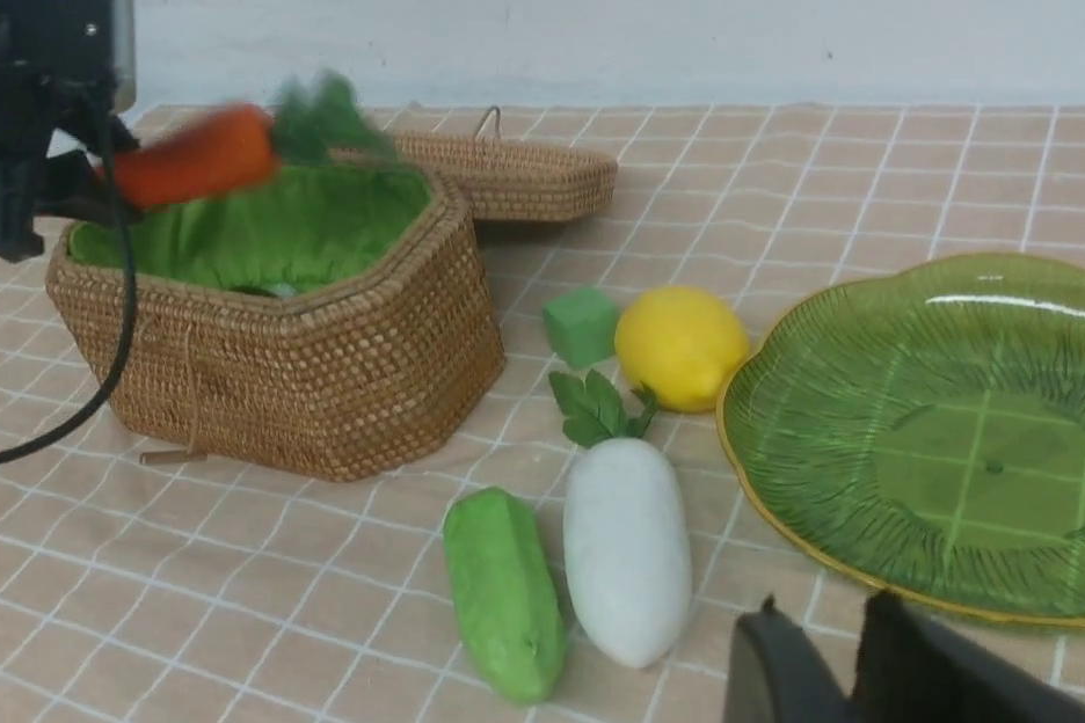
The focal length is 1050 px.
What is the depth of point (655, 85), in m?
0.91
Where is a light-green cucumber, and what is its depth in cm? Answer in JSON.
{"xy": [503, 592], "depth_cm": 48.0}
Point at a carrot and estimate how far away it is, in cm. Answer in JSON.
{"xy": [215, 158], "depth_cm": 54.1}
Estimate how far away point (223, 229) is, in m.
0.72
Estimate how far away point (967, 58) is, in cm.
77.3
